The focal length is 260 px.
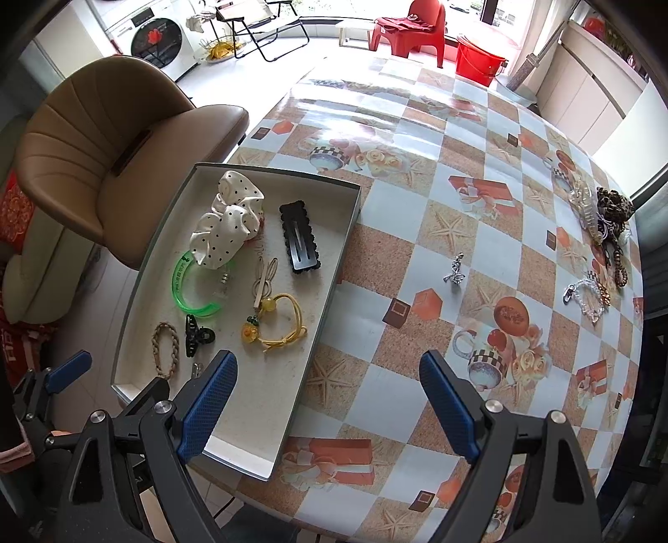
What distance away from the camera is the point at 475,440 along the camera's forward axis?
0.060 metres

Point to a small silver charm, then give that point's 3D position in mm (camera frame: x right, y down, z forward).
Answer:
(455, 272), at (132, -14, 243)

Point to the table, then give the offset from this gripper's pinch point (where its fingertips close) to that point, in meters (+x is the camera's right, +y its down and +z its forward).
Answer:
(480, 234), offset (0.174, -0.095, 0.123)

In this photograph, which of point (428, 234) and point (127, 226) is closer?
point (428, 234)

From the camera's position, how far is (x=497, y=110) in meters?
0.298

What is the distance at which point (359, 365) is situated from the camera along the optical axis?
0.229m

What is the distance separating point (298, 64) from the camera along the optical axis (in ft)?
4.055

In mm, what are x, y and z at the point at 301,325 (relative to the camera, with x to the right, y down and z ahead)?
(-24, 36, 229)

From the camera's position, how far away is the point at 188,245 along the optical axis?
10.65 inches

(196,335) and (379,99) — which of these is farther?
(379,99)

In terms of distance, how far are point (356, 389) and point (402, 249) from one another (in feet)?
0.475

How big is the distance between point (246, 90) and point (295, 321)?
64.29 inches

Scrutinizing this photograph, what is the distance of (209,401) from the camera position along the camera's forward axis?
85mm

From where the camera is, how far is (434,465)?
0.194 m

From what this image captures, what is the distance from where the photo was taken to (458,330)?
0.229 meters

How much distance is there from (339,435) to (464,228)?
0.254 meters

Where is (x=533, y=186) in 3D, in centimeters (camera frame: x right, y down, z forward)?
(30.1, -14.4, 26.4)

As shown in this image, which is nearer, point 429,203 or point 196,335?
point 196,335

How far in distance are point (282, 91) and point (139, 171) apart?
1076mm
